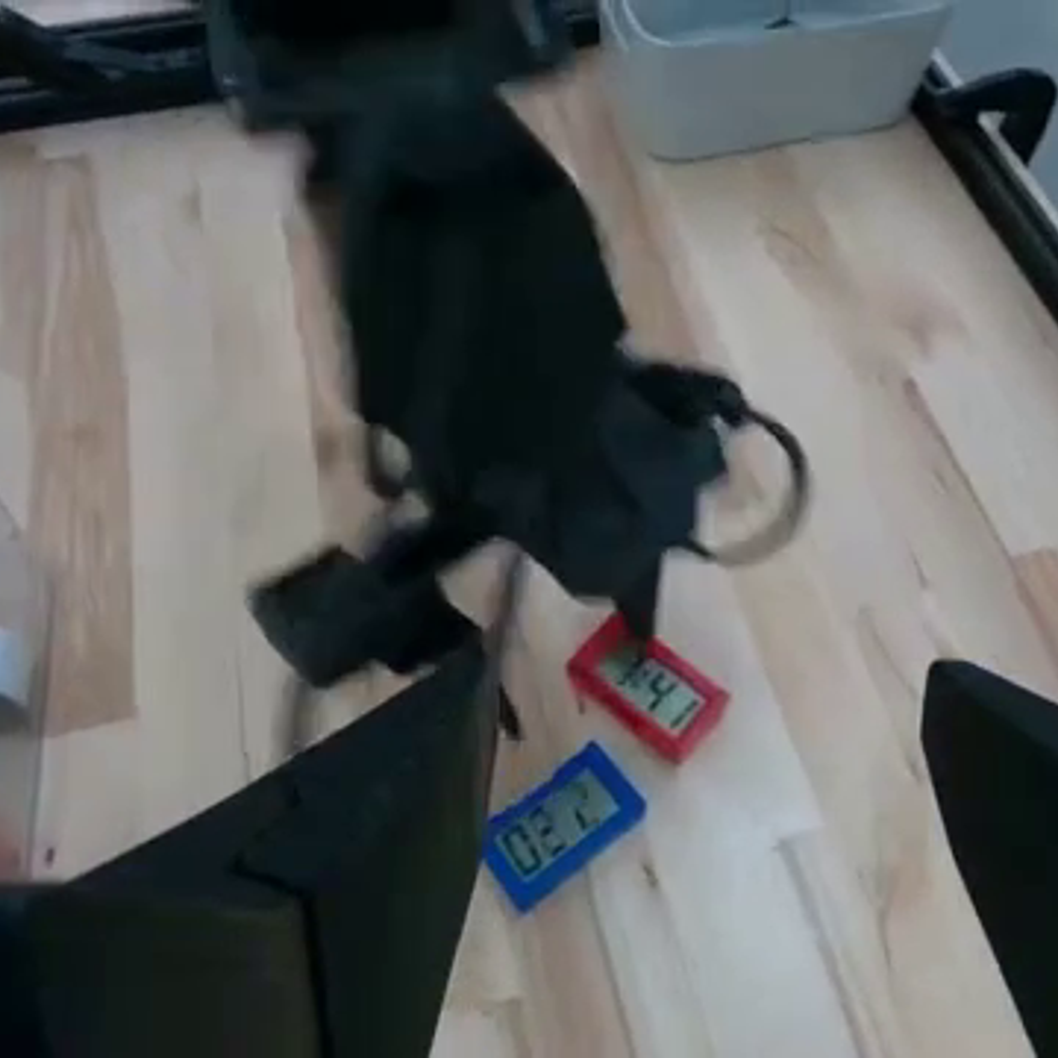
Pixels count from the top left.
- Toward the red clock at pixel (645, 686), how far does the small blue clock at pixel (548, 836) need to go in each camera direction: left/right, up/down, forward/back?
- 3.8 centimeters to the right; 5.2 centimeters up; 3.4 centimeters forward
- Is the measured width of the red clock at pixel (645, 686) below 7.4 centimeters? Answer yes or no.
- yes
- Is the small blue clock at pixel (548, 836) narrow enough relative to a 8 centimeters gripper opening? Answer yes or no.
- yes
